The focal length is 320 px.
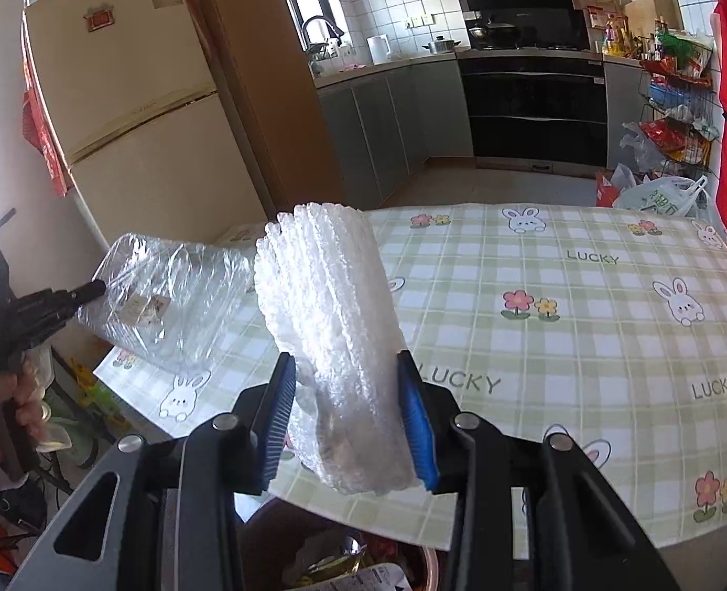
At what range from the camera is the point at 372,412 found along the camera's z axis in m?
0.116

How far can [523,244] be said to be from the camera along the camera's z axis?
47.3cm

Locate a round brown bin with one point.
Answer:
(345, 580)

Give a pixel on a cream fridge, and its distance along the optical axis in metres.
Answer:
[135,119], 0.547 metres

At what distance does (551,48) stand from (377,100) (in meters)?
1.179

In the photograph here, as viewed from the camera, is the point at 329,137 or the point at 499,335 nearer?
the point at 499,335

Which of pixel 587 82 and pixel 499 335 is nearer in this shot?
pixel 499 335

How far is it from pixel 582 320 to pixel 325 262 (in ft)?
1.153

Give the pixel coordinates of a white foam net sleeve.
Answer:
(333, 334)

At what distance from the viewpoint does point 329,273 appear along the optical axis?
13.7 centimetres

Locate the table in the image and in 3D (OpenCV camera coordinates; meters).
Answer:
(581, 323), at (0.268, 0.037, 0.331)

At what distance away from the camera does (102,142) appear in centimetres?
49.7

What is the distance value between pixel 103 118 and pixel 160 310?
643 mm

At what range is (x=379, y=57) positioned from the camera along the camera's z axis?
6.726 ft

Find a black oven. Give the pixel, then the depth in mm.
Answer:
(533, 103), 1467 mm

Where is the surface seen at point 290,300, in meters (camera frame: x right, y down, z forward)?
(-0.032, 0.002, 0.140)

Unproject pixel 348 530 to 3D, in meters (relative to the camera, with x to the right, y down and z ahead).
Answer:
(-0.017, 0.360, 0.396)

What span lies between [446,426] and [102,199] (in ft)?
2.683

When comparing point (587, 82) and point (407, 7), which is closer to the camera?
point (587, 82)

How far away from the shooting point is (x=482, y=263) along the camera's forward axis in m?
0.464

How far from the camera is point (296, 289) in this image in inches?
5.46

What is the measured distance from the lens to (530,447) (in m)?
0.074
